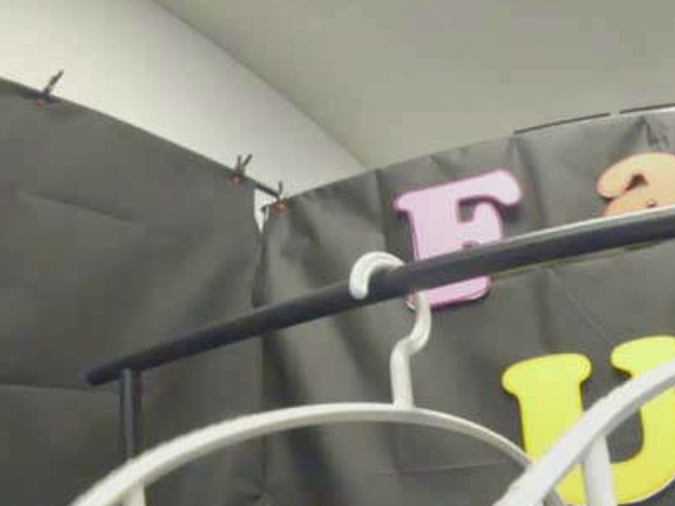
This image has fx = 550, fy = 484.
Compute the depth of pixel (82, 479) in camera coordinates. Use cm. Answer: 77.0 cm
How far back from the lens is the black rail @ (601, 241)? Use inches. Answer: 9.5 in
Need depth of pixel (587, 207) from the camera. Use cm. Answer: 102.7 cm
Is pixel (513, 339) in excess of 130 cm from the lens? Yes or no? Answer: no
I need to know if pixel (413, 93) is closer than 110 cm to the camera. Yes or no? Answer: no
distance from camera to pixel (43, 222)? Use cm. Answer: 96.4 cm
